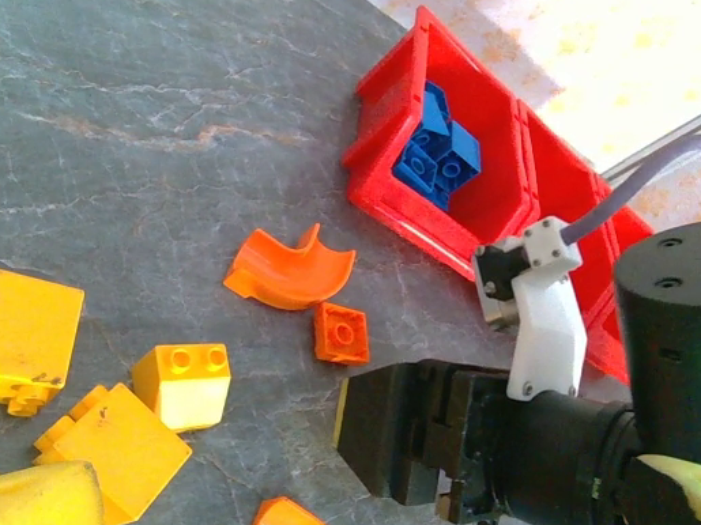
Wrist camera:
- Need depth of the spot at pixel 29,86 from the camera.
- About 26.3 cm from the camera.
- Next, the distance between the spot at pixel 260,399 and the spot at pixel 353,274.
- I get 11.6 cm.
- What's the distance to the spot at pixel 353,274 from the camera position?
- The spot at pixel 353,274 sits about 35.4 cm away.
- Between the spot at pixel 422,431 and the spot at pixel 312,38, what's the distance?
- Straight line: 35.0 cm.
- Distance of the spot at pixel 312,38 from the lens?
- Looks like 45.4 cm.
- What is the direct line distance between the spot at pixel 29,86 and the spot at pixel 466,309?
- ~31.9 cm
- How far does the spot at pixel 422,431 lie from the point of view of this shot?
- Roughly 22.7 cm from the viewpoint.
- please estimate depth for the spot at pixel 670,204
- That's 80.4 cm.
